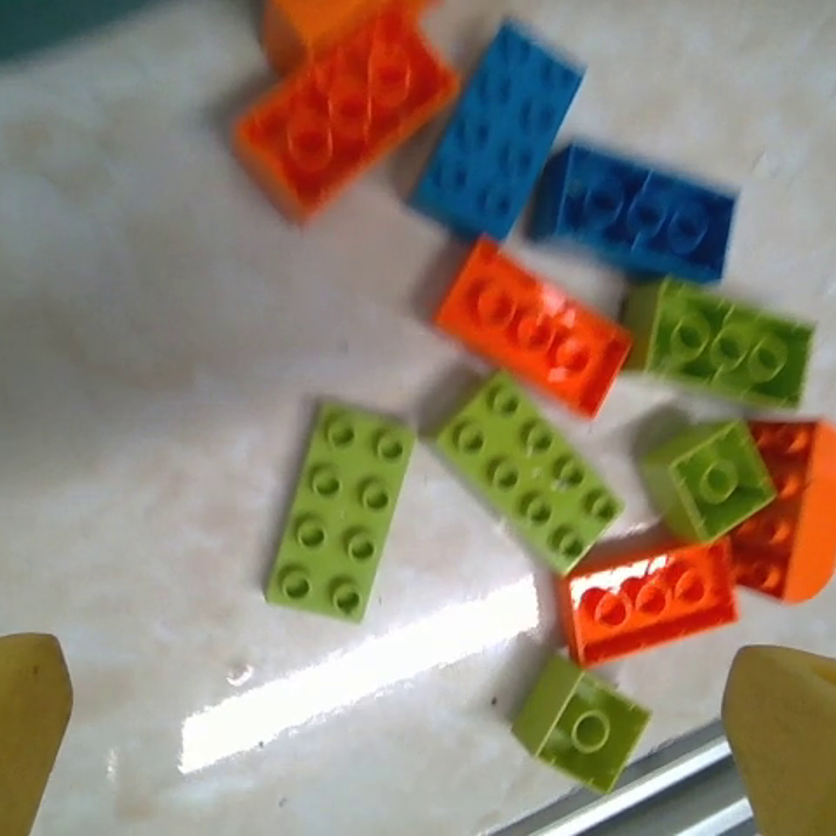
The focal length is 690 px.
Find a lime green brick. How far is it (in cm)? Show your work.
Pixel: (575, 723)
Edge pixels: (529, 695), (630, 753)
Size in pixels = √((630 − 529)² + (753 − 695)²) = 116 px
True size ≈ 3.6 cm
Distance from the camera = focal length × true size ÷ size in pixels = 690 × 3.6 ÷ 116 = 21.4 cm
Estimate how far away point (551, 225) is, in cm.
21.8
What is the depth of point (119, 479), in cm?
20.6
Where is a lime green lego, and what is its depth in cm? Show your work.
Pixel: (356, 462)
Edge pixels: (312, 612), (370, 413)
Size in pixels = √((370 − 312)² + (612 − 413)²) = 207 px
True size ≈ 6.4 cm
Distance from the camera = focal length × true size ÷ size in pixels = 690 × 6.4 ÷ 207 = 21.3 cm
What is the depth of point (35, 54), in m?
0.191
